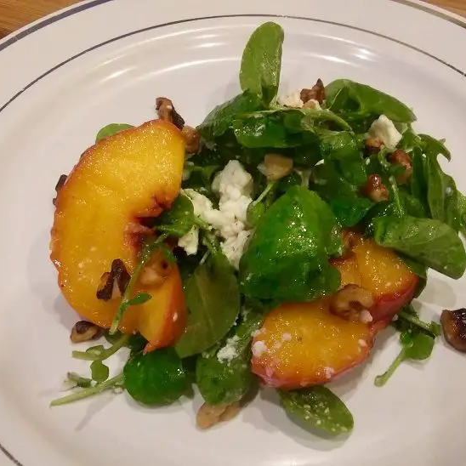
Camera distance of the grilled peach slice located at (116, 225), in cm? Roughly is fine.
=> 27 centimeters
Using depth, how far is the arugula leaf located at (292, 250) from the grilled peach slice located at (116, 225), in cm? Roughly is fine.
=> 6 centimeters
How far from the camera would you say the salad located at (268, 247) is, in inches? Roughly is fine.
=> 10 inches
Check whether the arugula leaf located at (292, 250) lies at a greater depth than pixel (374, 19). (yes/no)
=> no
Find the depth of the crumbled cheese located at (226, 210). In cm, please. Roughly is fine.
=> 28 centimeters
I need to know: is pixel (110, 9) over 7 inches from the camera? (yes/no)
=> yes
